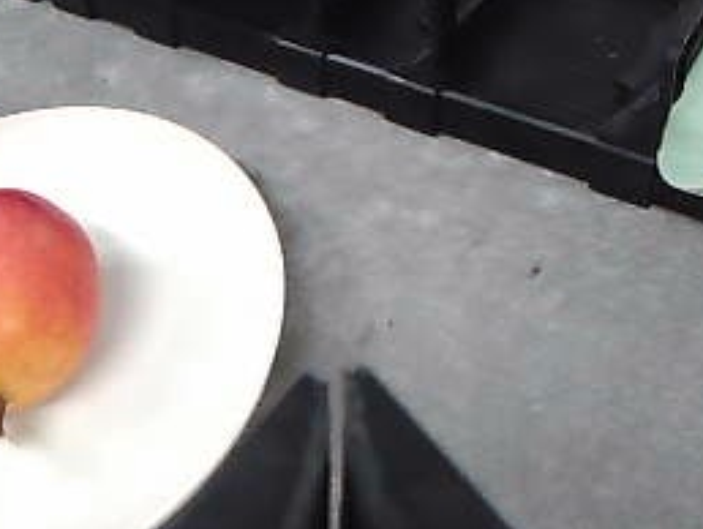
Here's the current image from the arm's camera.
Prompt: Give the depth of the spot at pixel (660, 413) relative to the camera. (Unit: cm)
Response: 41.2 cm

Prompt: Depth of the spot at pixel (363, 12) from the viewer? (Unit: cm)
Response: 51.9 cm

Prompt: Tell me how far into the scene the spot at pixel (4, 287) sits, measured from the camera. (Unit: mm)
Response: 401 mm

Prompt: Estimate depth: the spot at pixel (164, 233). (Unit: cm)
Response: 47.7 cm

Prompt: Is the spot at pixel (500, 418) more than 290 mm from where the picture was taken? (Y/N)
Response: Y

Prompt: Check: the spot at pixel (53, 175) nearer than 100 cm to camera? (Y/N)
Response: Y

